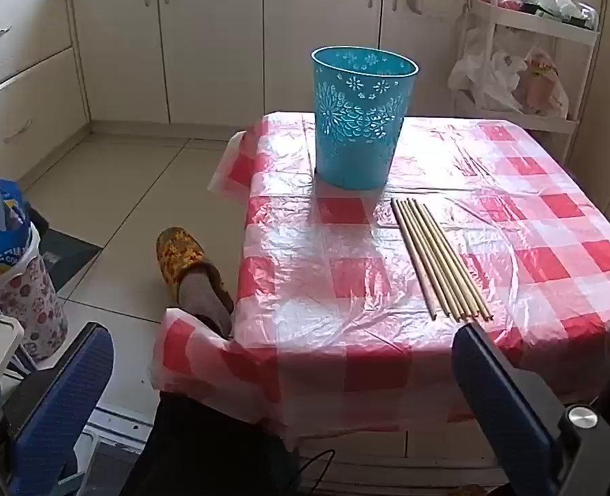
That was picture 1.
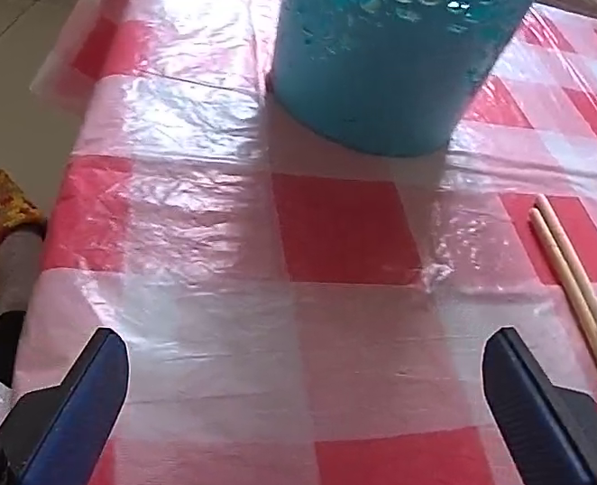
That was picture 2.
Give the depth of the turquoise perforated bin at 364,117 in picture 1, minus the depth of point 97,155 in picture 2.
26.2 cm
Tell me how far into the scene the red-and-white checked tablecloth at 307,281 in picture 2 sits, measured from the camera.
19.6 cm
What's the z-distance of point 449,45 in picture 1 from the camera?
117.0 cm
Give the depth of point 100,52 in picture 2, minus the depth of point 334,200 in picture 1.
-8.3 cm
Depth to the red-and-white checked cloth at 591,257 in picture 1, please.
44.5 cm
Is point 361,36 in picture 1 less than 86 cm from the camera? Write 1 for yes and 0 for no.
0
